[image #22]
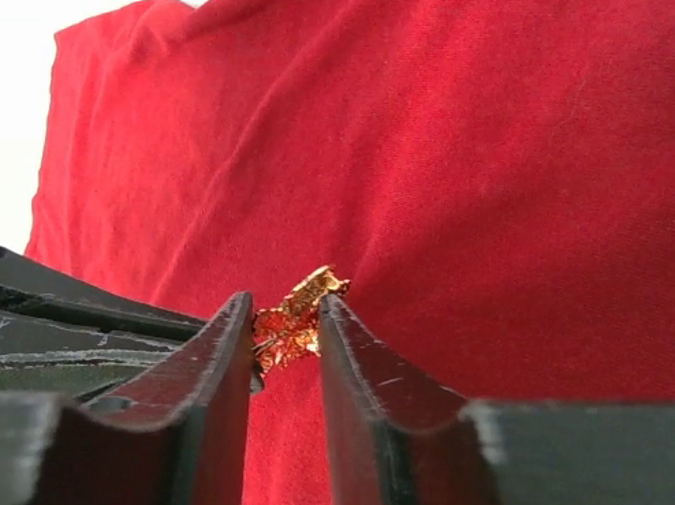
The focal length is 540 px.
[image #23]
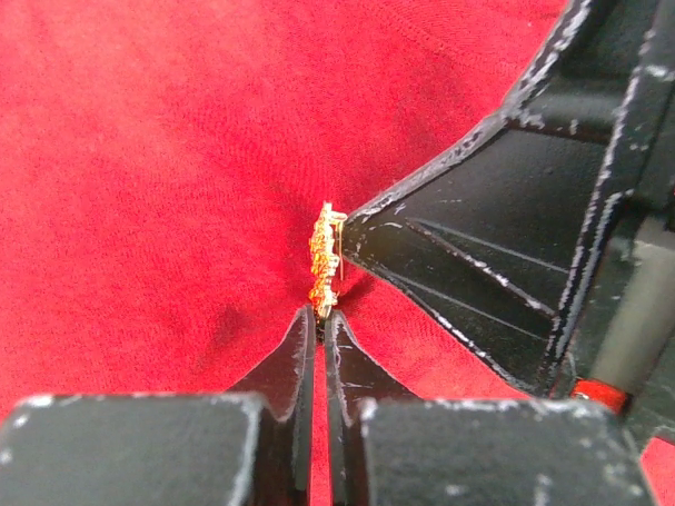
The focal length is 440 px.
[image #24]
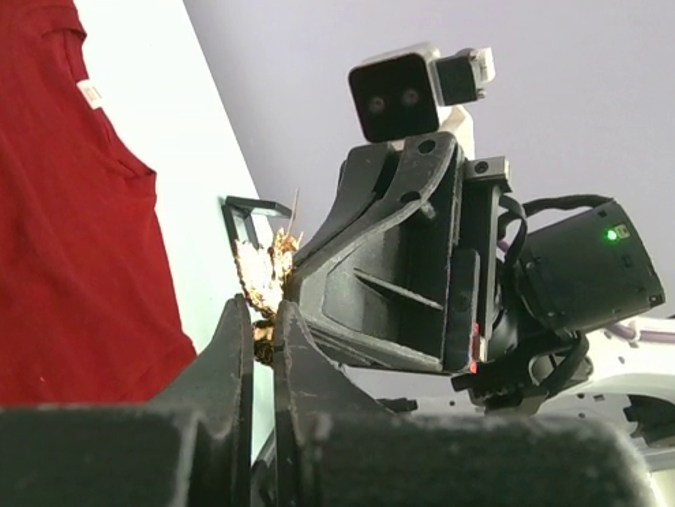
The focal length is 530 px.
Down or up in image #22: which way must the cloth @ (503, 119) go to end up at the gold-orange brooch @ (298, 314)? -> down
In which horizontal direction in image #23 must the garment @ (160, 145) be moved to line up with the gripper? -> right
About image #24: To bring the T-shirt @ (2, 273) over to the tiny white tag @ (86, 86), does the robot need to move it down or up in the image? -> up
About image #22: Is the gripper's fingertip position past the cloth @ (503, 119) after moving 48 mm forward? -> yes
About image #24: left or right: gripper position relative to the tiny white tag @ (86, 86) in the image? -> right
